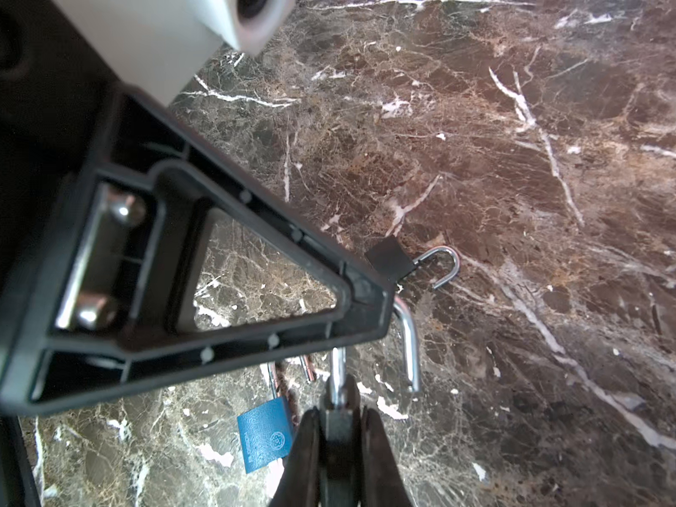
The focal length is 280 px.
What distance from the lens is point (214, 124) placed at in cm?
37.5

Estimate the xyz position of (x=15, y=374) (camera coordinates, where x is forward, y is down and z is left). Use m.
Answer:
(0.050, 0.020, 0.058)

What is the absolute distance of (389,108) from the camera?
11.73 inches

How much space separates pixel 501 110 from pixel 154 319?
30.0 centimetres

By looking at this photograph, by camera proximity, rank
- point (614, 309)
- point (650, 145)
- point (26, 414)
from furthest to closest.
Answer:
1. point (650, 145)
2. point (614, 309)
3. point (26, 414)

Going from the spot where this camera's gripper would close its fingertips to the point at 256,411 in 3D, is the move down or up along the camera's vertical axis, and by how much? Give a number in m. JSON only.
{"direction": "down", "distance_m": 0.052}

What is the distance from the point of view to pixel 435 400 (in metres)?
0.183

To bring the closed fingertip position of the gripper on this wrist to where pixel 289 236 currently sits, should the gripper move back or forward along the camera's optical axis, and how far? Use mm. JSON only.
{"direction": "back", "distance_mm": 18}

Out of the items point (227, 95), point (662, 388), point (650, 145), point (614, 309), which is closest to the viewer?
point (662, 388)

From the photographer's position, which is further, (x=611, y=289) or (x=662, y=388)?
(x=611, y=289)

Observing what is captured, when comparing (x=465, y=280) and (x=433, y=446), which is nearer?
(x=433, y=446)

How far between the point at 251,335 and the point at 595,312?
0.215 meters

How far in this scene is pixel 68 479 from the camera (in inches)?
9.16

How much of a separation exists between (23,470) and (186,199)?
0.355 m

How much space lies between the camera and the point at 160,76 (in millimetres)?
88

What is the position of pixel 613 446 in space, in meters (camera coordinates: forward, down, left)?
(0.151, 0.098, -0.150)

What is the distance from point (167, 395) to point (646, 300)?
1.156 ft

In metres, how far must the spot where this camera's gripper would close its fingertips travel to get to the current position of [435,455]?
0.118

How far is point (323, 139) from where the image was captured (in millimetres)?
307

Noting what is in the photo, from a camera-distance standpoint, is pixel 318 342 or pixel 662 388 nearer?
pixel 318 342

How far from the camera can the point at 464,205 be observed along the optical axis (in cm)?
23.2

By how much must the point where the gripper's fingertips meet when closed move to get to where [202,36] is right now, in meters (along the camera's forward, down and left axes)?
(0.001, -0.119, 0.042)

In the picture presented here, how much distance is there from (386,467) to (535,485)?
0.152m

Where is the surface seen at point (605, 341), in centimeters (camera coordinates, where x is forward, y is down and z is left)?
(17.1, 5.0, -16.2)

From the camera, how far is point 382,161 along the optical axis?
0.273 m

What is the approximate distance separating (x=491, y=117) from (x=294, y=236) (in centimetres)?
26.1

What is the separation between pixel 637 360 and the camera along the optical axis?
163mm
